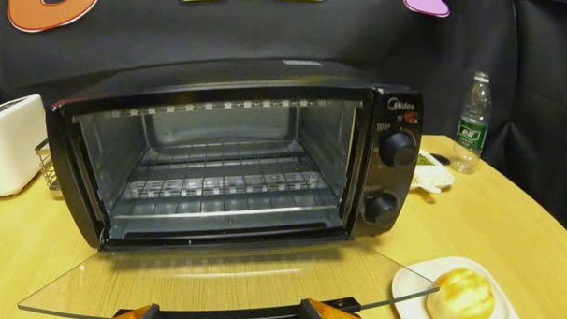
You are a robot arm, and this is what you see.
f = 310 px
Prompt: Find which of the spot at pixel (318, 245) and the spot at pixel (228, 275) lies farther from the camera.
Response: I'd go with the spot at pixel (318, 245).

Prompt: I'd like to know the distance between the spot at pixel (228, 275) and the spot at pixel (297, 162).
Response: That's roughly 19.7 centimeters.

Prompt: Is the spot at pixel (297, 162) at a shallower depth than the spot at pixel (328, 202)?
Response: no

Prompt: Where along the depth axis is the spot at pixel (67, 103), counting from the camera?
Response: Roughly 18.5 centimeters.

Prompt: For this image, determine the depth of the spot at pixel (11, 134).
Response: It's 33.0 centimeters away.

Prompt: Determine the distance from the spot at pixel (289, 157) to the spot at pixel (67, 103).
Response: 29.0 centimeters or so.

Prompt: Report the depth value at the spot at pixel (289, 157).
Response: 41.3 centimeters.

